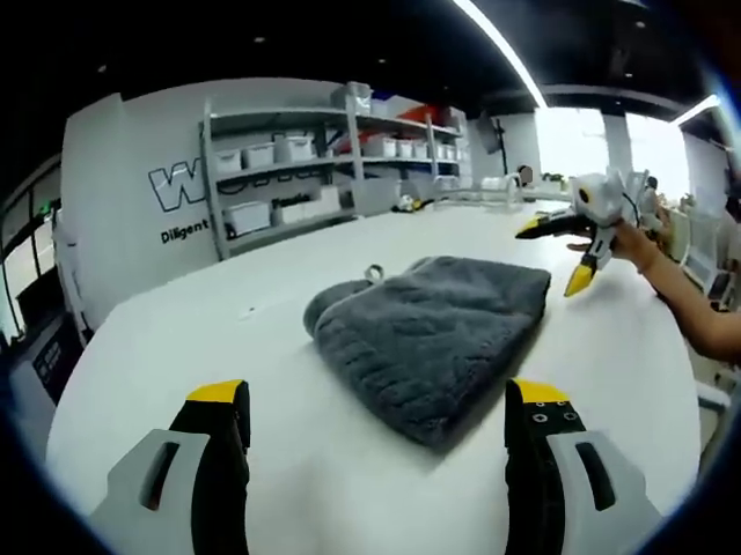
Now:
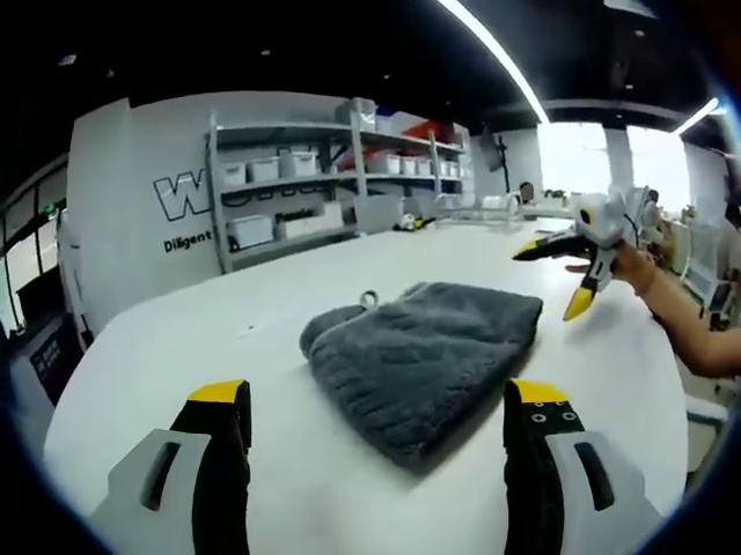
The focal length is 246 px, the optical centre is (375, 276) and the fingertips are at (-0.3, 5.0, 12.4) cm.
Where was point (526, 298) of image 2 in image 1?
[535, 271]
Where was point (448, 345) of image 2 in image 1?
[460, 316]
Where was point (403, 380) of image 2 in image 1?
[417, 354]
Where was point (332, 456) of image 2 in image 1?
[342, 438]
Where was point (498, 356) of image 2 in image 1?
[512, 327]
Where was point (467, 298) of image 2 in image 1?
[475, 271]
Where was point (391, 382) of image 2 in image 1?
[405, 356]
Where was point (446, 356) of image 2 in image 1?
[459, 328]
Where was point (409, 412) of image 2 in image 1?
[430, 384]
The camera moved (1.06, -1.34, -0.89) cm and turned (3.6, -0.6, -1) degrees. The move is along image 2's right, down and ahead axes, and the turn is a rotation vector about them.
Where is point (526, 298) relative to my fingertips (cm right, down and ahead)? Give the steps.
Same point in image 1: (535, 271)
Lens distortion: too large to triangulate
Depth by eye ≈ 25.3 cm
Right of the camera ≈ 18.0 cm
Down from the camera ≈ 2.7 cm
Offset = (right, down, depth) − fingertips = (18.0, 2.7, 25.3) − (-0.3, 5.0, 12.4) = (18.3, -2.3, 12.9) cm
Between the fingers? no
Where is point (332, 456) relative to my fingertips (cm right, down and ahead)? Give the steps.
Same point in image 1: (342, 438)
Lens distortion: too large to triangulate
Depth by eye ≈ 14.9 cm
Right of the camera ≈ -3.3 cm
Down from the camera ≈ 13.7 cm
Offset = (right, down, depth) − fingertips = (-3.3, 13.7, 14.9) − (-0.3, 5.0, 12.4) = (-3.0, 8.7, 2.5) cm
Between the fingers? no
